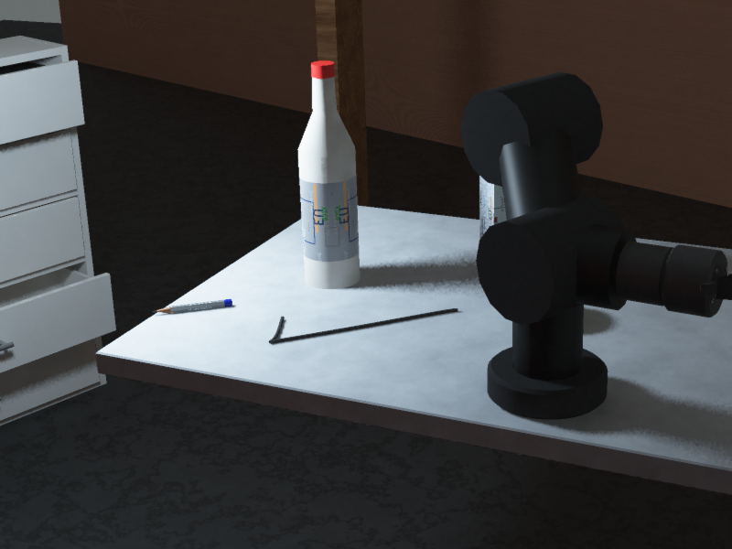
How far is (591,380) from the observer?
1405mm

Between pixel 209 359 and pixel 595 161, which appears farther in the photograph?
pixel 595 161

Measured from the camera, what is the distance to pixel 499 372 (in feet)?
4.690

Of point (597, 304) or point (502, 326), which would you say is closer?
point (597, 304)

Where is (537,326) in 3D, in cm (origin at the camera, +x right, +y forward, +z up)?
(18.2, 138.9, -5.5)

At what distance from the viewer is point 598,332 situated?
160.6 centimetres

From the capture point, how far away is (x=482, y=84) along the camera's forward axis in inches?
178.20

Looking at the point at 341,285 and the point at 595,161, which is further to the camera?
the point at 595,161

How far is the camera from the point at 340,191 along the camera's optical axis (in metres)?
1.723

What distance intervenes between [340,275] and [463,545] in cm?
74.6

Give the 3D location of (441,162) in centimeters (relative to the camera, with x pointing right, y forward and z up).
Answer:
(26.1, 451.3, 38.7)

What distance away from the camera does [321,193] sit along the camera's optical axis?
1720 millimetres

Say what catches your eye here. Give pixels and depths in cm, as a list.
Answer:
- pencil [196,306]: 171.0 cm

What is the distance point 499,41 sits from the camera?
14.502 ft

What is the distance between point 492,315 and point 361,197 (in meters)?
1.530

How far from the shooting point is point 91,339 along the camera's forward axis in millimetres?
2779

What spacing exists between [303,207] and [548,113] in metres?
0.514

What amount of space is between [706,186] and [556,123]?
2.813m
